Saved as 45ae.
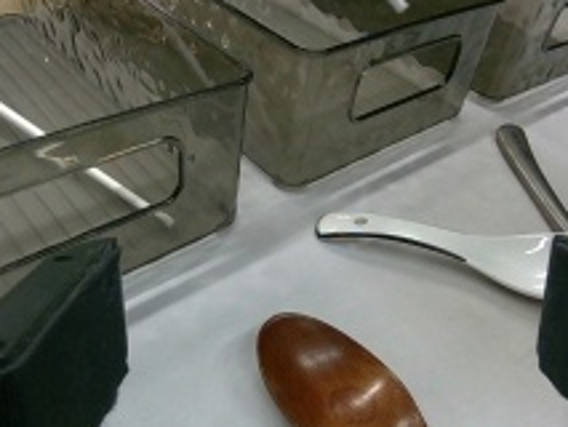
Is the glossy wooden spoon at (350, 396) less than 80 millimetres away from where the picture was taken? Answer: no
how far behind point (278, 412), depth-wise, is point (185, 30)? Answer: The camera's distance to point (185, 30) is greater than its distance to point (278, 412) by 48 millimetres.
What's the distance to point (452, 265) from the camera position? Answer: The image puts point (452, 265) at a depth of 268 millimetres.
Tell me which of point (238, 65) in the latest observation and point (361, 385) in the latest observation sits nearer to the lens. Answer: Of point (238, 65) in the latest observation and point (361, 385) in the latest observation, the camera is closer to point (361, 385) in the latest observation.
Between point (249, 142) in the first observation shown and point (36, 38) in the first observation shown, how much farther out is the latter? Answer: The additional distance from the camera to point (36, 38) in the first observation shown, beyond point (249, 142) in the first observation shown, is 83 millimetres.
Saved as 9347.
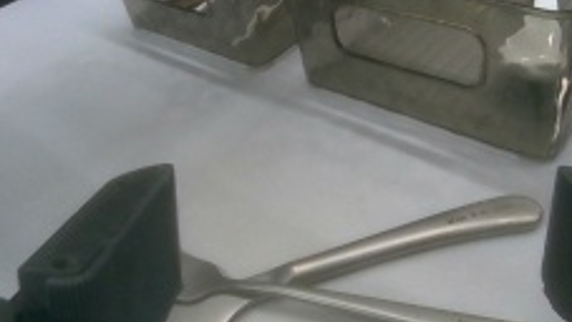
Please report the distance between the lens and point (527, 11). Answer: The image puts point (527, 11) at a depth of 203 millimetres.
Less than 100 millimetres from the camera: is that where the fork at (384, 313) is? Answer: no
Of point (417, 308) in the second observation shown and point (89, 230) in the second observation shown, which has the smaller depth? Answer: The nearer to the camera, of point (417, 308) in the second observation shown and point (89, 230) in the second observation shown, is point (89, 230) in the second observation shown.
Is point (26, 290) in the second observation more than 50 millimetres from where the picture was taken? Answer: yes
